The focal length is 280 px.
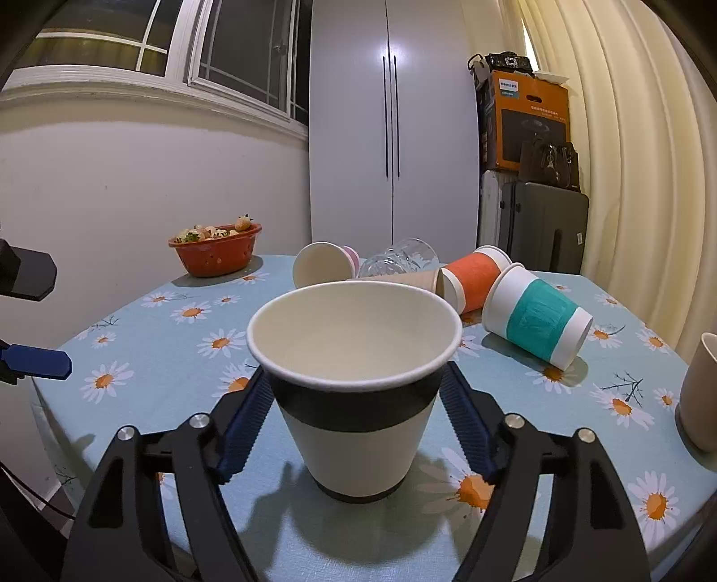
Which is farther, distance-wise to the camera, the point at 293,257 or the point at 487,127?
the point at 487,127

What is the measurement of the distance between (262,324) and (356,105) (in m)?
1.68

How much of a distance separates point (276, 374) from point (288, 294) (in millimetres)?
49

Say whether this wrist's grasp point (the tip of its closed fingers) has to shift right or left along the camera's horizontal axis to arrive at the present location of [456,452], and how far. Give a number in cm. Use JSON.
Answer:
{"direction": "right", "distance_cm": 5.7}

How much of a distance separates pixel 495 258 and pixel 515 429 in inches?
10.05

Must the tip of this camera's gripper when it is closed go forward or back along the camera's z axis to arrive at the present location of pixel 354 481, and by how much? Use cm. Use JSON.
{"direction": "back", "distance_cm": 3.6}

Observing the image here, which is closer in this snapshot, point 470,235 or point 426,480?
point 426,480

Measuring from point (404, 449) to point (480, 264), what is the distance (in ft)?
0.78

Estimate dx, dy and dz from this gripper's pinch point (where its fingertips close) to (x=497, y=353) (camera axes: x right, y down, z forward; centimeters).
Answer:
(12.7, 1.4, 9.2)

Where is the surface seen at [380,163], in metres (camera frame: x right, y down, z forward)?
(0.147, -0.770, 1.439)

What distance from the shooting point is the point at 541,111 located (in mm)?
874

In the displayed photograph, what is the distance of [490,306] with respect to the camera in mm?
221

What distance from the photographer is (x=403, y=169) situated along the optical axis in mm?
1427

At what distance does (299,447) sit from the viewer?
9.9 centimetres

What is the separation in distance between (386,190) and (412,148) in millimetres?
297

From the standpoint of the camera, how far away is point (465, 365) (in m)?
0.21

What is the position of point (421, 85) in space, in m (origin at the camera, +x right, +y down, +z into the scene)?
(0.385, -1.222, 1.199)

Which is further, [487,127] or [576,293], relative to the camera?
[487,127]

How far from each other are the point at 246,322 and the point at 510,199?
3.935 ft

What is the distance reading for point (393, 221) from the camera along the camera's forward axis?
1555mm

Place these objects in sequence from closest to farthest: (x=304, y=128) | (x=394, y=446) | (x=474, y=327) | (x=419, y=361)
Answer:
(x=394, y=446), (x=419, y=361), (x=474, y=327), (x=304, y=128)

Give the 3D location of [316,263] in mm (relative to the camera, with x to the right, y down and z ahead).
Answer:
(-44, -40, 314)

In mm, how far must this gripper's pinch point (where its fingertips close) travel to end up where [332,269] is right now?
196

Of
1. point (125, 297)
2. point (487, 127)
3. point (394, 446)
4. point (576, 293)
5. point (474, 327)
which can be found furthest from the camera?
point (487, 127)

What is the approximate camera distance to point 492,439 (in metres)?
0.07

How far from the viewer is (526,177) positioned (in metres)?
0.96

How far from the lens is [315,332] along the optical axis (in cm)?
12.1
